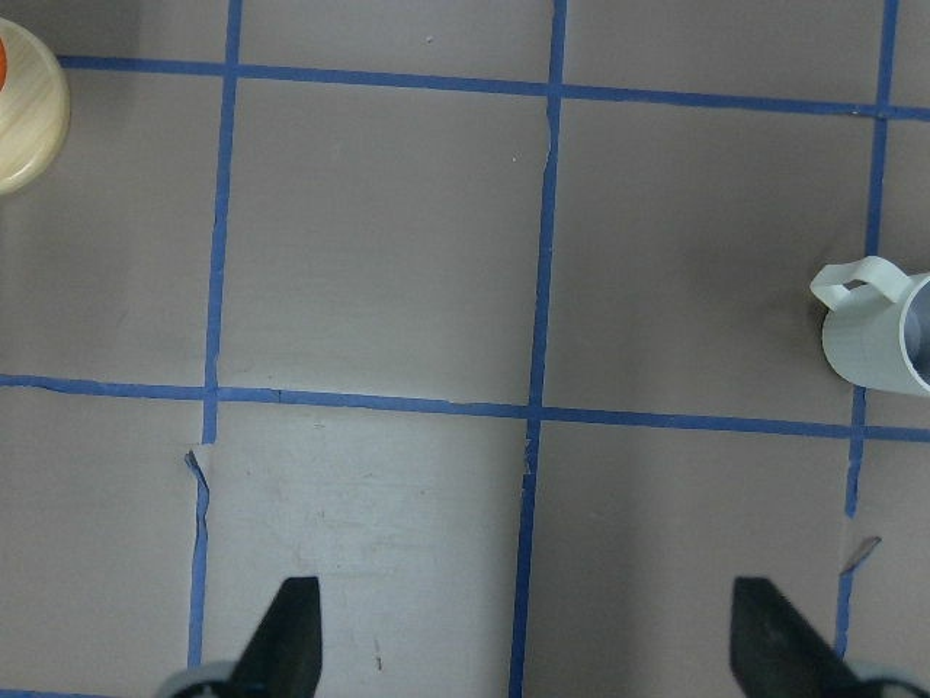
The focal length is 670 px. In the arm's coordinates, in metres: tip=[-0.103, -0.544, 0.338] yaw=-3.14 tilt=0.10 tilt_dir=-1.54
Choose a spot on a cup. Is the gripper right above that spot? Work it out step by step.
Cup: pixel (876, 326)
Spot straight below the gripper: (487, 427)
Offset right in the image ≈ 0.246 m
Offset up in the image ≈ 0.072 m
Image right, in the arm's axes = (cos(yaw), sin(yaw)) = (cos(-3.14), sin(-3.14)) = (-1.000, -0.002)
Image up, in the arm's axes = (-sin(yaw), cos(yaw)) = (0.002, -1.000)
Move = offset right × image right + offset up × image up = 0.246 × (-1.000, -0.002) + 0.072 × (0.002, -1.000) = (-0.246, -0.072) m
Target = tip + move = (-0.103, -0.544) + (-0.246, -0.072) = (-0.349, -0.616) m
Distance to move = √((-0.246)² + (-0.072)²) = 0.256 m
Lined up (within 0.02 m)? 0.256 ≥ 0.02, so no
